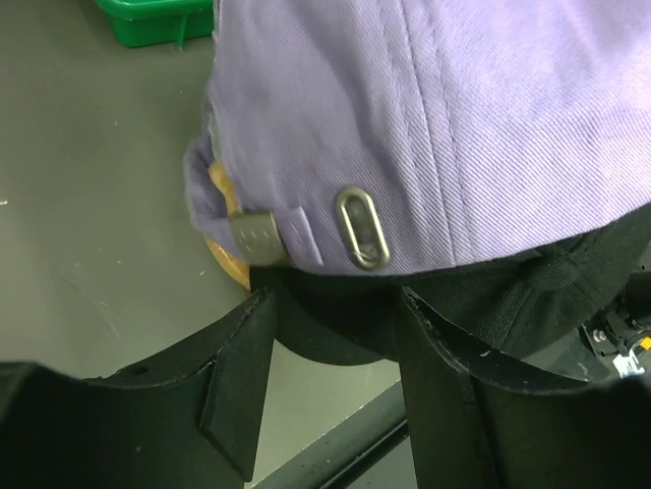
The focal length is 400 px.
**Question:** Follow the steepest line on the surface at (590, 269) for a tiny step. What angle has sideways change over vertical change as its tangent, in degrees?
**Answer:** 44

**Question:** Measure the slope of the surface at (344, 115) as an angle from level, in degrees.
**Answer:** 63

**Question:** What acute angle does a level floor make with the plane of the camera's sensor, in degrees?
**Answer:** 28

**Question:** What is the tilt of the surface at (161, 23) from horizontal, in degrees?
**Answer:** 76

